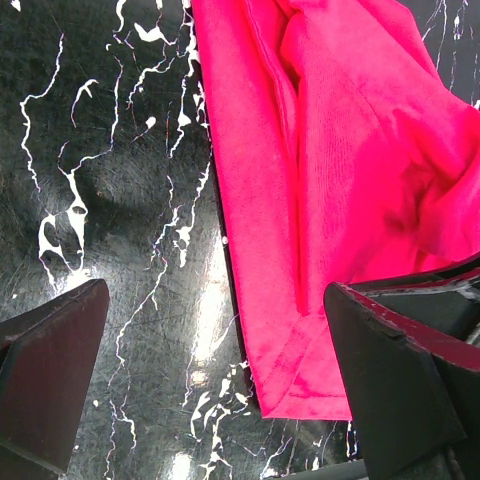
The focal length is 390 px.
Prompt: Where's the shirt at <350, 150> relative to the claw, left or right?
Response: Right!

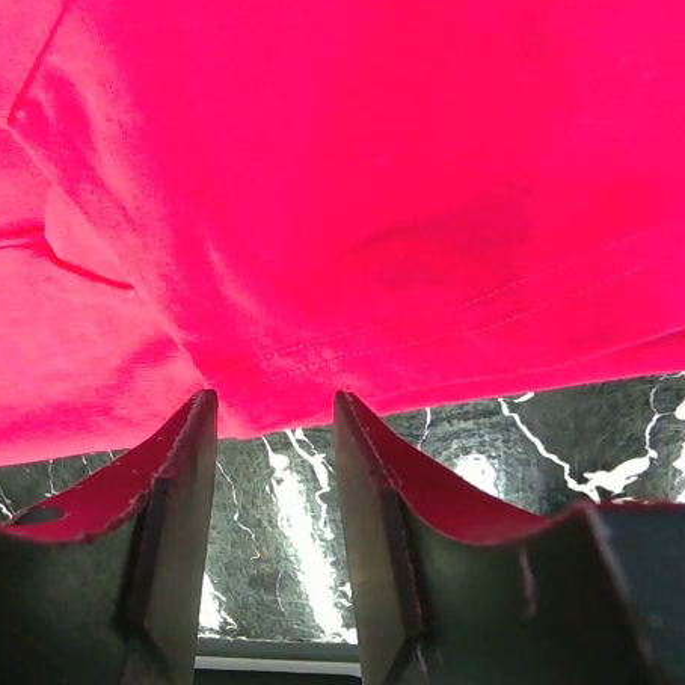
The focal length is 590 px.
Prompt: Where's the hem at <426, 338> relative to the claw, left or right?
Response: Right!

